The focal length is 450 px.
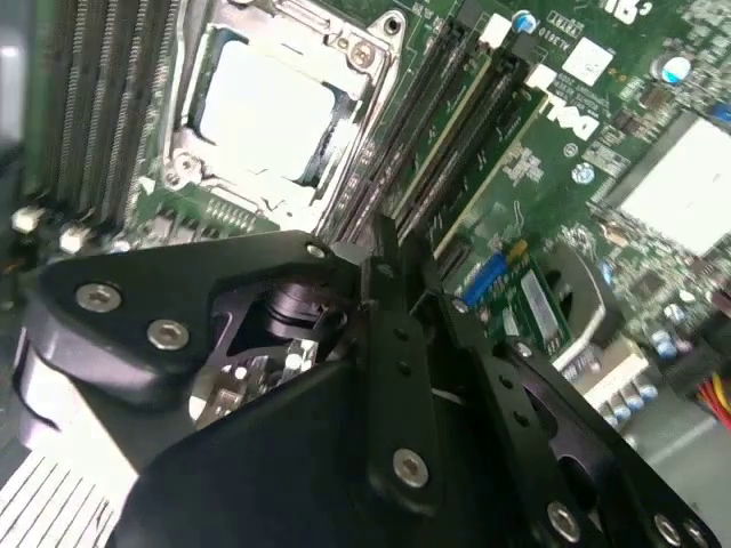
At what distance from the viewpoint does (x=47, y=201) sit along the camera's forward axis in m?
0.197

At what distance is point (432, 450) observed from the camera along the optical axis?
2.66 inches

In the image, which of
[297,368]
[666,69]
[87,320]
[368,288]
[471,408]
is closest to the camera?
[87,320]

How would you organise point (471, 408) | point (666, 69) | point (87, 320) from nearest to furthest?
point (87, 320) < point (471, 408) < point (666, 69)

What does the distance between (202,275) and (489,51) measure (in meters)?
0.118

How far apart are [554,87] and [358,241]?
0.321ft

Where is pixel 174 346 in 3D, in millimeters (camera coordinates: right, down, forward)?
(-29, 11, 69)

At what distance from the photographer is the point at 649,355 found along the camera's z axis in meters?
0.223

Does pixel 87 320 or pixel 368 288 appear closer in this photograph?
pixel 87 320

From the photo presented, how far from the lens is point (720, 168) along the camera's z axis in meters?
0.165

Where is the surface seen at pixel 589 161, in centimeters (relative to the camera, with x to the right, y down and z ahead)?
(8.9, -4.3, 17.7)

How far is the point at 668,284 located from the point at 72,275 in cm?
22.8

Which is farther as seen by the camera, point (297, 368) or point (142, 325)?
point (297, 368)

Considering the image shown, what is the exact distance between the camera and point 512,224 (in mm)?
194

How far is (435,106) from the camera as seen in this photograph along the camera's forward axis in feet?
0.553

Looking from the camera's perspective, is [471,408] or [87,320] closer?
[87,320]

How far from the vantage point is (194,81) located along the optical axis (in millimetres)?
167

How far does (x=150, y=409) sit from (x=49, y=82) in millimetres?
168

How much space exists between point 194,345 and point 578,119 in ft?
0.527

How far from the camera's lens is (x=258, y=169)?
18.2cm

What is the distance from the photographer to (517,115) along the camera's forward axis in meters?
0.148

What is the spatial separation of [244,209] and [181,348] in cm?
13.8

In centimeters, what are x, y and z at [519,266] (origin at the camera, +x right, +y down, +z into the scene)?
(6.3, -0.2, 18.4)
